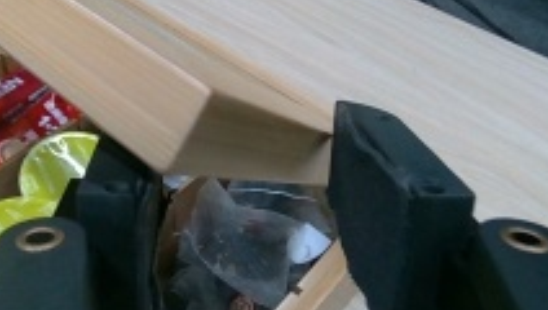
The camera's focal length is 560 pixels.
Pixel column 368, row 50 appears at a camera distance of 474 millimetres.
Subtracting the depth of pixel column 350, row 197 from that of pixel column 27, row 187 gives 154 millimetres.
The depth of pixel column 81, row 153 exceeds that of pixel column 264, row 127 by 179 millimetres.
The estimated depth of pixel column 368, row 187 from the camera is 85 millimetres.
